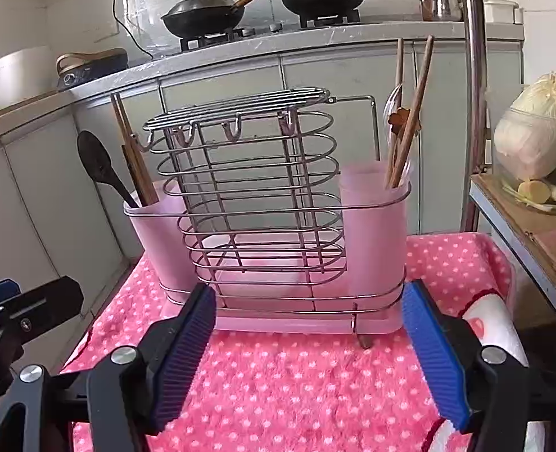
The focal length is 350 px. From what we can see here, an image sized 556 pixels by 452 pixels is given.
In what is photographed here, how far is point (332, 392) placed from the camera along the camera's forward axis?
0.29m

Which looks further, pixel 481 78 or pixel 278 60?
pixel 278 60

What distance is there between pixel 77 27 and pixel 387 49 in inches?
62.71

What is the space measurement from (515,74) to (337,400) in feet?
3.57

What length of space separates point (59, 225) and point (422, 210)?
4.070ft

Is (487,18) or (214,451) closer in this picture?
(214,451)

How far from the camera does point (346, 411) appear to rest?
26.9 centimetres

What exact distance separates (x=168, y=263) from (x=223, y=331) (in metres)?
0.10

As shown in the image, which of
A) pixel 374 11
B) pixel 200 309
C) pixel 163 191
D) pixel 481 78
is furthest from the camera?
pixel 374 11

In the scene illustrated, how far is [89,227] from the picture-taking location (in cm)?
115.8

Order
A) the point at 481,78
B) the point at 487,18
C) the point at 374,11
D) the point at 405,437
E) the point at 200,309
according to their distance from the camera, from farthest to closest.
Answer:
the point at 374,11 > the point at 487,18 > the point at 481,78 > the point at 405,437 > the point at 200,309

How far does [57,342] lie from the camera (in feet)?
3.02

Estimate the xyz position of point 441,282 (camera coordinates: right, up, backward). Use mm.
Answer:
(189, -69, -370)

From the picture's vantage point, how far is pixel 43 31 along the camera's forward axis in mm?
1359

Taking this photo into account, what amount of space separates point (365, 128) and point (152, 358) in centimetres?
101.8

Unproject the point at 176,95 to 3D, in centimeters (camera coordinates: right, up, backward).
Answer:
(-32.8, 40.1, -100.6)

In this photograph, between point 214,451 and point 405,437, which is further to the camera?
point 214,451

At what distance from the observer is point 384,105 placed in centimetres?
95.3

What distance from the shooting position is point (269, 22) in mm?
1343

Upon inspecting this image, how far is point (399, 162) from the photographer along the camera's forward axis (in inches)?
9.27

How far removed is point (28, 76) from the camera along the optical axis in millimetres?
1006

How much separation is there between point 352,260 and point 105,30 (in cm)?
177.4

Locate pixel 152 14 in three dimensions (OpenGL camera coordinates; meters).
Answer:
(-0.627, 0.983, -1.355)
